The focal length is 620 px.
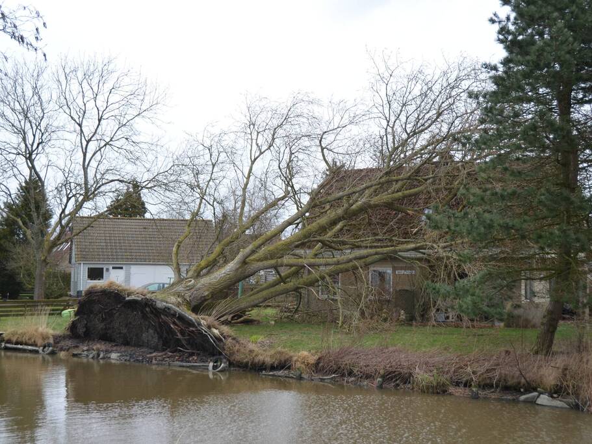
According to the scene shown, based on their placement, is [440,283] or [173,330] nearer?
[440,283]

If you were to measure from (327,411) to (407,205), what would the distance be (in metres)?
10.6

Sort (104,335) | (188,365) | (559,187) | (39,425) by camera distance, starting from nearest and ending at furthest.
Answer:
(39,425), (559,187), (188,365), (104,335)

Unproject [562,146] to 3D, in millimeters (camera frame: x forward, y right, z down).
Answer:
(11213, 4798, -1358)

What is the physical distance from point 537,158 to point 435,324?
745 centimetres

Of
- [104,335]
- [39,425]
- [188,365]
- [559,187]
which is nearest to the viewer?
[39,425]

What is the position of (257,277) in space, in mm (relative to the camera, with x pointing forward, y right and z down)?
(24535, -1544, 2212)

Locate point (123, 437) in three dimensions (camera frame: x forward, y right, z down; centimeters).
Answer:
(836, -233, 290)

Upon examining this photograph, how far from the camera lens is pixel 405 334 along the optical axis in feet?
53.5

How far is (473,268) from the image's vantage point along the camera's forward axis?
14042 millimetres

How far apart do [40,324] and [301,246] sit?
323 inches

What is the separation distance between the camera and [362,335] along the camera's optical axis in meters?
14.4

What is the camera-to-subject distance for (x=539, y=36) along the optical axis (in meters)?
11.0

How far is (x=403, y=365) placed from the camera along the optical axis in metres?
12.2

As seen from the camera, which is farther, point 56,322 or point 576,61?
point 56,322

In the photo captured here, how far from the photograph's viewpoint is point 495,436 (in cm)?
887

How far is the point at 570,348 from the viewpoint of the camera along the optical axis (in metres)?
11.7

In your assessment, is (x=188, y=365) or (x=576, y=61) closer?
(x=576, y=61)

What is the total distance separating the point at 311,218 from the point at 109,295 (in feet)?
23.7

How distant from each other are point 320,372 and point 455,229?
168 inches

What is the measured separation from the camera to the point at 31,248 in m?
35.9

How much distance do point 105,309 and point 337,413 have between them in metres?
9.18

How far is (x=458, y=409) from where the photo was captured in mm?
10445
